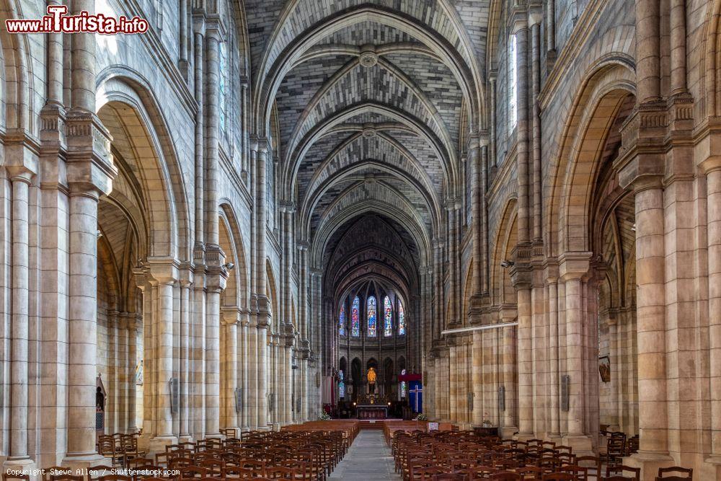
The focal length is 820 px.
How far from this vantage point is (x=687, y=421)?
12312 mm

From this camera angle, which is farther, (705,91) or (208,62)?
(208,62)

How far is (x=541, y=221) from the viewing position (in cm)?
2272

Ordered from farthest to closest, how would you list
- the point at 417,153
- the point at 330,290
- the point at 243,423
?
the point at 330,290 → the point at 417,153 → the point at 243,423

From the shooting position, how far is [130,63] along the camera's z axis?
1745 cm

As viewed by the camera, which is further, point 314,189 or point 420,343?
point 420,343

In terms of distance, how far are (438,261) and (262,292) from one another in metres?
22.3

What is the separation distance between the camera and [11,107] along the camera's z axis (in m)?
12.2

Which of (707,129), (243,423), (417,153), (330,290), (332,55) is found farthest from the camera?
(330,290)

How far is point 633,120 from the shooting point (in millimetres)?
13219

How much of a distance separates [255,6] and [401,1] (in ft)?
21.2

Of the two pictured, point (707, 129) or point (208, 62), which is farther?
point (208, 62)

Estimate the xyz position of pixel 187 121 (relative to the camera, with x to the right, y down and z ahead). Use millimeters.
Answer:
(-4855, -3345, 22938)

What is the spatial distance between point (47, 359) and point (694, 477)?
989 centimetres

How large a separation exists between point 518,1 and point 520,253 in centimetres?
832

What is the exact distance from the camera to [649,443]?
42.4ft

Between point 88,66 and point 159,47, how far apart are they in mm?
6118

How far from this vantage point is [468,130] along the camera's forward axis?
40531mm

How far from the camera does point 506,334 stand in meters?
28.3

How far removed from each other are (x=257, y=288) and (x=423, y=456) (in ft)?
58.3

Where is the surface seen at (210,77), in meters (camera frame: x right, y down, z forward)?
(-4.55, -4.93, 24.70)

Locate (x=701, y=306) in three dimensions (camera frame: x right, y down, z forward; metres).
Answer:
(5.07, 0.97, 12.11)

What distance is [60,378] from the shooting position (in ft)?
41.4
